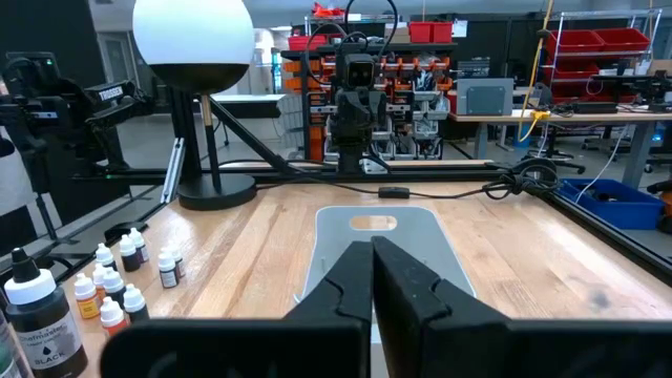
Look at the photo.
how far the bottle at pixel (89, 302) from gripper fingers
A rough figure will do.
The fingertips are 38 centimetres from the bottle at pixel (89, 302).
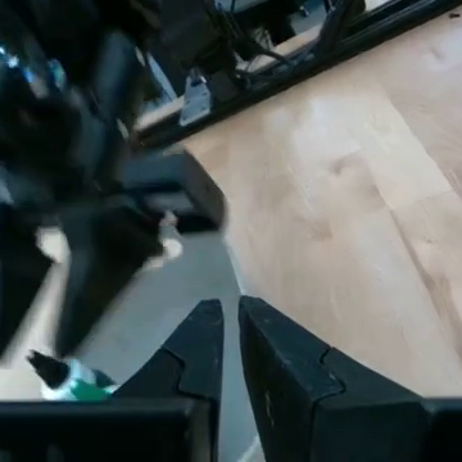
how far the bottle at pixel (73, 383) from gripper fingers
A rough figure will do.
The fingertips are 12 centimetres from the bottle at pixel (73, 383).
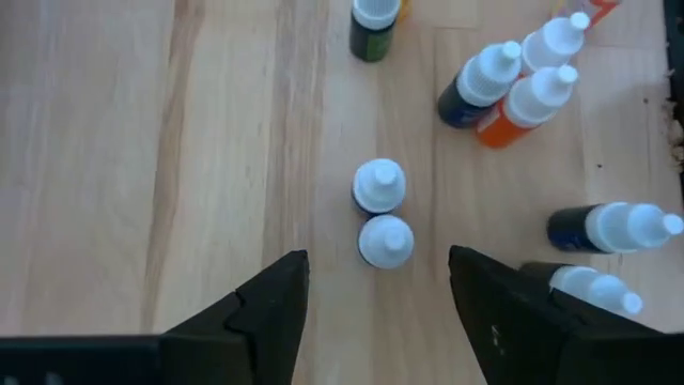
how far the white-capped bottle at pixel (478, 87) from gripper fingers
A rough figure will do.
The fingertips are 7 centimetres from the white-capped bottle at pixel (478, 87).
